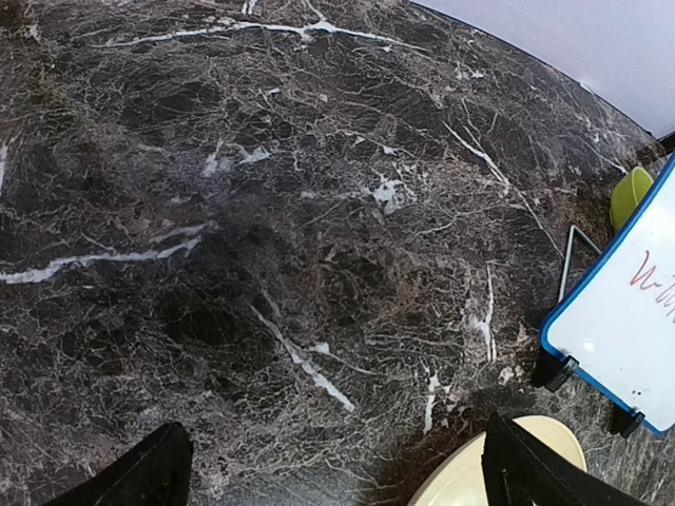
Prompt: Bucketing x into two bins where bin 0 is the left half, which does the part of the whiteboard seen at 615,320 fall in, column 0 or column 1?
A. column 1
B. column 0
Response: A

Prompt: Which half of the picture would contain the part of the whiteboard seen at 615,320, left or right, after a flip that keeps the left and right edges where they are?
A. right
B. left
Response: A

